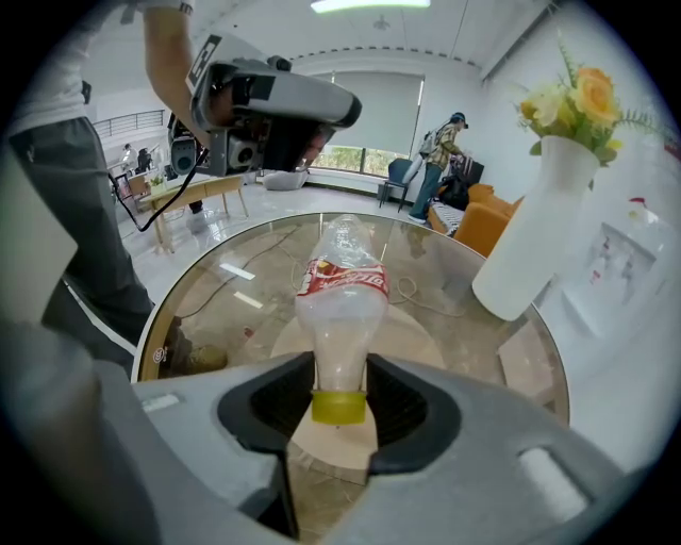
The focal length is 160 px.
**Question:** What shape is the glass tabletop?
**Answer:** The glass tabletop is round.

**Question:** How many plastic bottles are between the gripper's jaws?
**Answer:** Just one

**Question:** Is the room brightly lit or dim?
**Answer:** Brightly lit

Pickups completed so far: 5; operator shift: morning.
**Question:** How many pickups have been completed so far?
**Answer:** 5 pickups

**Question:** From the cap located at (341,405), how far is the surface at (313,170) (meters)?
**Answer:** 3.97 m

